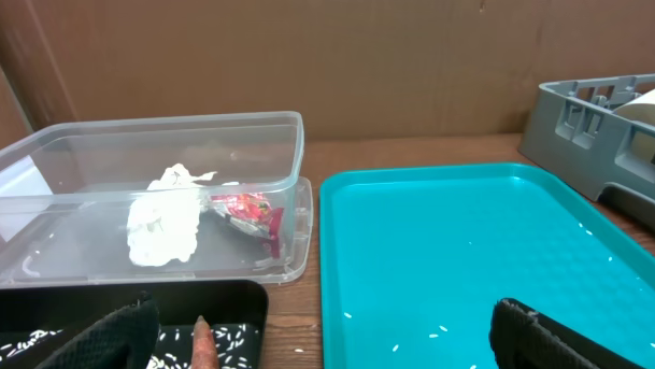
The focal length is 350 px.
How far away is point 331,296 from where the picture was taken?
0.302 metres

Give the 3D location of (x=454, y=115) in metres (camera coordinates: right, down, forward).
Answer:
(0.217, -0.118, 0.598)

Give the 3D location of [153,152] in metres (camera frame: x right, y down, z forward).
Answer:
(-0.226, -0.042, 0.451)

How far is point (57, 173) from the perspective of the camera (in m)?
0.423

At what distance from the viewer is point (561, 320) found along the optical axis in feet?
0.902

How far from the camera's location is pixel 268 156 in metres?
0.460

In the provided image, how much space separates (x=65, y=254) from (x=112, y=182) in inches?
6.96

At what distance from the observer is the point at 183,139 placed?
0.443m

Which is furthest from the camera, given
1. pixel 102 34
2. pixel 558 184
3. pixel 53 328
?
pixel 102 34

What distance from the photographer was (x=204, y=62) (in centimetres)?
55.3

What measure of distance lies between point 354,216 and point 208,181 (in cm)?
18.8

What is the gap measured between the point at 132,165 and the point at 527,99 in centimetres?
61.8

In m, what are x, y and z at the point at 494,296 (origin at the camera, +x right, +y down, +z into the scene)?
(0.143, 0.096, 0.299)

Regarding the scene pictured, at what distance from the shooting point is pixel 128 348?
8.2 cm

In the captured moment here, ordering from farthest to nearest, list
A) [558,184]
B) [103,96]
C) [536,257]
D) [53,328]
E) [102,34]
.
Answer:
[103,96]
[102,34]
[558,184]
[536,257]
[53,328]

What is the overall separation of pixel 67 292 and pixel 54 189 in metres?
0.201

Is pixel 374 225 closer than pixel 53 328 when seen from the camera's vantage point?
No

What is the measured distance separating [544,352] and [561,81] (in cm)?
63.5

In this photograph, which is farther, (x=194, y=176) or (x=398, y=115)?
(x=398, y=115)

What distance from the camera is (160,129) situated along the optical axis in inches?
17.18

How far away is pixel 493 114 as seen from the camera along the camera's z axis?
1.961 ft

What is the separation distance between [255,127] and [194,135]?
0.079 m
